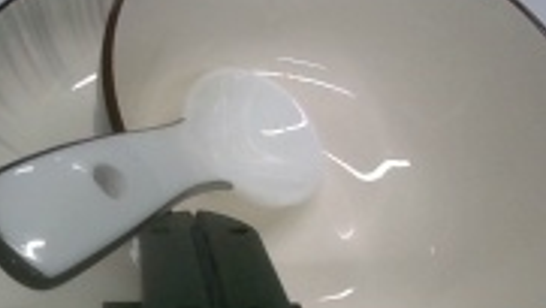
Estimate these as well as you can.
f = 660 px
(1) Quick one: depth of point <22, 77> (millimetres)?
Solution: It's about 183 mm away.
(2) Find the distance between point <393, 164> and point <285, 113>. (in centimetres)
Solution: The distance is about 3.8 cm.
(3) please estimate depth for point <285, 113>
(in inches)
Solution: It's about 7.5 in away.
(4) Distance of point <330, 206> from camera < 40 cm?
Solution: yes
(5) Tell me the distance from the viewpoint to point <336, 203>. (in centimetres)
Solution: Approximately 20.5 cm.
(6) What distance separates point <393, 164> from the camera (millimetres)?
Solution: Somewhere near 206 mm.
